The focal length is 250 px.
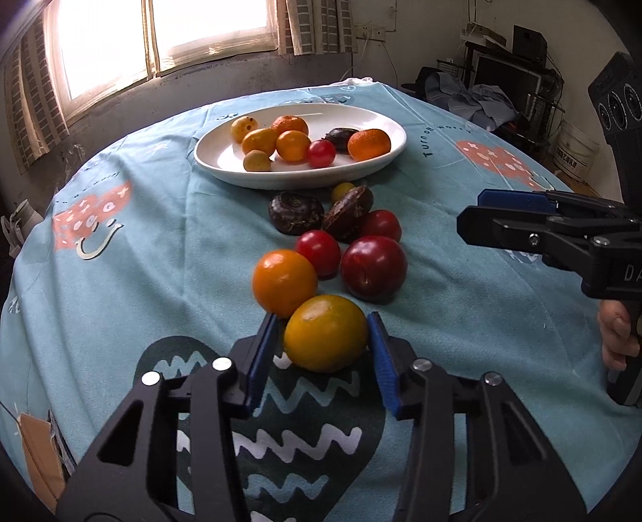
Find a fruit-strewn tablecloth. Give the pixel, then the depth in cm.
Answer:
(120, 289), 14.9 cm

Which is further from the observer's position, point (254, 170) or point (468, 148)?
point (468, 148)

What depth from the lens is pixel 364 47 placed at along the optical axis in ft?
2.934

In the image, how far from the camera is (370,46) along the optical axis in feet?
2.953

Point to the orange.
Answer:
(284, 282)

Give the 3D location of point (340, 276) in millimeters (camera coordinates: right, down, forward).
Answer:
(12, 14, 158)

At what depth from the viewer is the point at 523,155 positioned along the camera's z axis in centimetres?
31.6

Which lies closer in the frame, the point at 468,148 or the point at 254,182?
the point at 254,182

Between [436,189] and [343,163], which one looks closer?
[436,189]

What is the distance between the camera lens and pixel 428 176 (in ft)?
0.794

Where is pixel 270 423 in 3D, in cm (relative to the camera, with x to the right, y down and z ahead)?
(-2.5, 8.2, 9.8)

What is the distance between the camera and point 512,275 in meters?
0.149

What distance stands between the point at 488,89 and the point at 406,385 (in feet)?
4.729

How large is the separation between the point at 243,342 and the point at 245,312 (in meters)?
0.053

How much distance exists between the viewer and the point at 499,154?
0.285m

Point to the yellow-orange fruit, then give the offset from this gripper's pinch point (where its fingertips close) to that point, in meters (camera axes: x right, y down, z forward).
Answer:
(326, 332), offset (0.002, -0.002, -0.028)

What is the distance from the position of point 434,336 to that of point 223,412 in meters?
0.112

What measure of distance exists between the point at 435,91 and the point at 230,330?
1.262 metres

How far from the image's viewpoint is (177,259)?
0.170 meters

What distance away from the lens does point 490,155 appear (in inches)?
10.82
